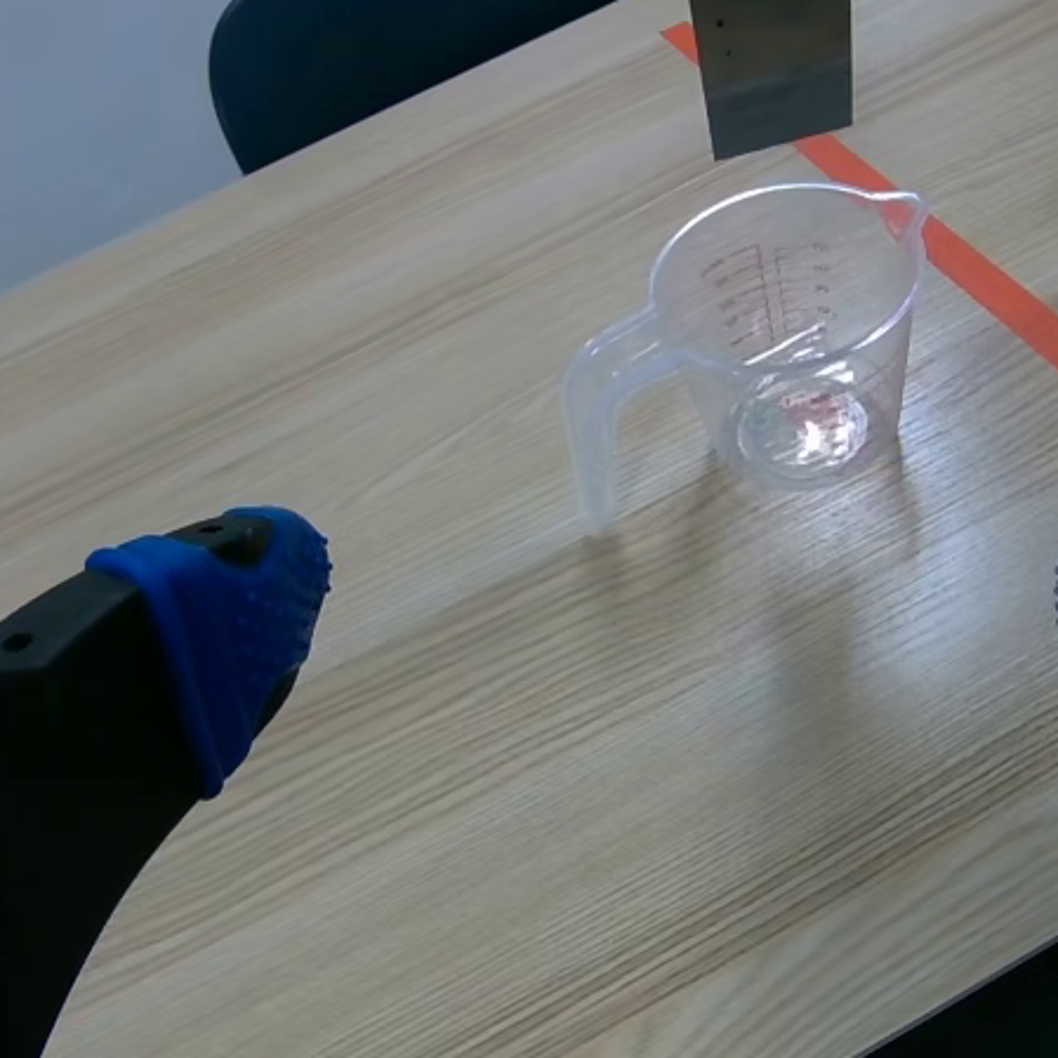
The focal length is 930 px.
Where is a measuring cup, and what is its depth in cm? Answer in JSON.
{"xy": [783, 293], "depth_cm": 36.6}
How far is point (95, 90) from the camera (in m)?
0.82
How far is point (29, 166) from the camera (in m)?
0.76
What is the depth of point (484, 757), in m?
0.33
